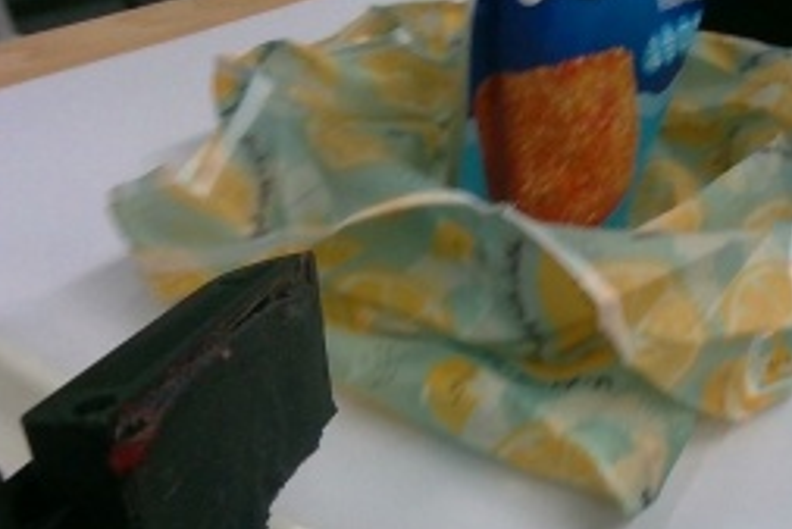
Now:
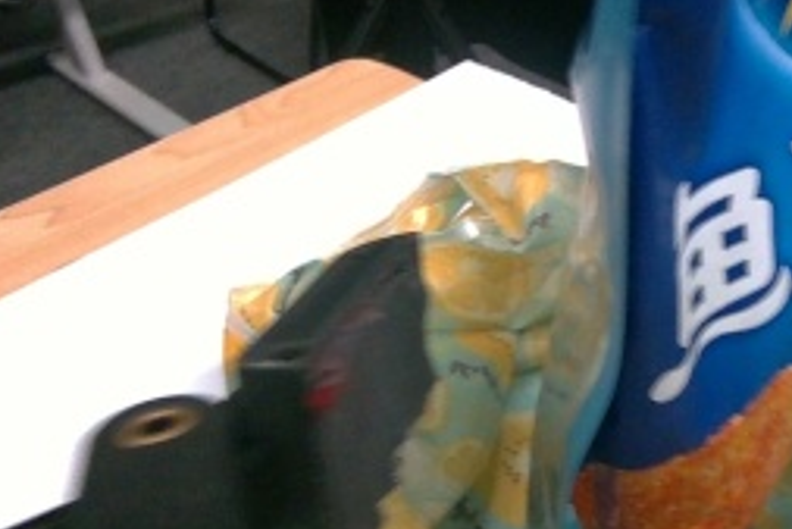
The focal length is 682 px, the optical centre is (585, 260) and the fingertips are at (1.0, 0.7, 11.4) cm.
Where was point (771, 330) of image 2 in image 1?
[599, 3]
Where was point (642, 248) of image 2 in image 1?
out of view
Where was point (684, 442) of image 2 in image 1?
[542, 54]
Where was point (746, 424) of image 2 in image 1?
[587, 73]
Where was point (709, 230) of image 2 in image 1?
out of view
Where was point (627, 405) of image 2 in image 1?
[504, 9]
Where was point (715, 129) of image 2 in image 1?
out of view
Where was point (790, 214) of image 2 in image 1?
out of view
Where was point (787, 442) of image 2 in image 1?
[626, 130]
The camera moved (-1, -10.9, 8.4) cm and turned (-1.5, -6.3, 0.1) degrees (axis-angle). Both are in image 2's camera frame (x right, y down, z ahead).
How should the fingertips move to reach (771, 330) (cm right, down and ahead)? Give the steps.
Same point in image 1: (599, 3)
Lens distortion: small
Without the rotation = (599, 3) rotated by (1.5, 6.3, -0.1) degrees = (675, -20)
Shift in y = -20 - 330 = -350 px
Pixels from centre = -20 - 260 = -280 px
Depth = (focal length * move down - pixels from centre * move ahead) / shift = (682 * (-10.9) - (-280) * 8.4) / (-350) = (-7433.8 - (-2352)) / (-350) = -5081.8 / (-350) = 14.5 cm
Right of the camera = (x - centre x) * depth / focal length = (771 - 585) * 14.5 / 682 = 4.0 cm
Down from the camera = (y - centre y) * depth / focal length = (330 - 260) * 14.5 / 682 = 1.5 cm
From the fingertips = (right, down, depth) - fingertips = (4.0, 1.5, 14.5) - (1.0, 0.7, 11.4) = (3.0, 0.8, 3.1) cm
Between the fingers? no
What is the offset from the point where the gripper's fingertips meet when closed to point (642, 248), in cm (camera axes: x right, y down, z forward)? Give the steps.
Same point in image 1: out of view, so can't triangulate
Depth: about 11.2 cm
Right of the camera = (x - centre x) * depth / focal length = (642 - 585) * 11.2 / 682 = 0.9 cm
Down from the camera = (y - centre y) * depth / focal length = (248 - 260) * 11.2 / 682 = -0.2 cm
From the fingertips = (right, down, depth) - fingertips = (0.9, -0.2, 11.2) - (1.0, 0.7, 11.4) = (-0.1, -0.9, -0.2) cm
Between the fingers? yes
